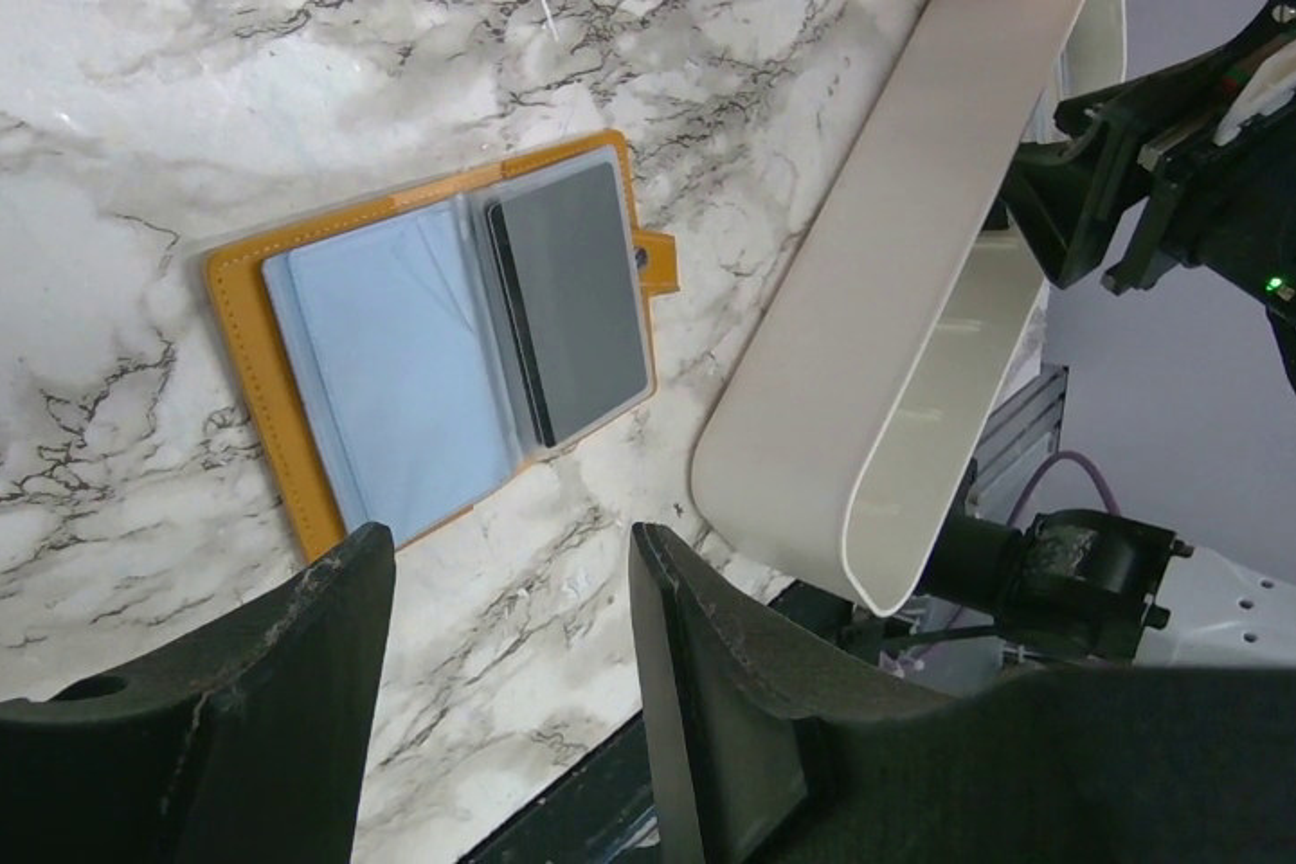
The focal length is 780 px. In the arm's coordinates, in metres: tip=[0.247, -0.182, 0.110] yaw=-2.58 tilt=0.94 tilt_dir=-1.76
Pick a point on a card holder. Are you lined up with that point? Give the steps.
Card holder: pixel (378, 346)
Where the gripper would land, going straight down: (295, 451)
Offset right in the image ≈ 0.026 m
Offset up in the image ≈ 0.028 m
Image right, in the arm's axes = (cos(yaw), sin(yaw)) = (cos(-2.58), sin(-2.58)) = (-0.846, -0.533)
Image up, in the arm's axes = (-sin(yaw), cos(yaw)) = (0.533, -0.846)
Move = offset right * image right + offset up * image up = 0.026 * (-0.846, -0.533) + 0.028 * (0.533, -0.846) = (-0.007, -0.038) m
Target = tip + move = (0.247, -0.182) + (-0.007, -0.038) = (0.240, -0.220) m
Distance to move = sqrt((-0.007)^2 + (-0.038)^2) = 0.039 m
Lined up (within 0.02 m)? 0.039 >= 0.02, so no
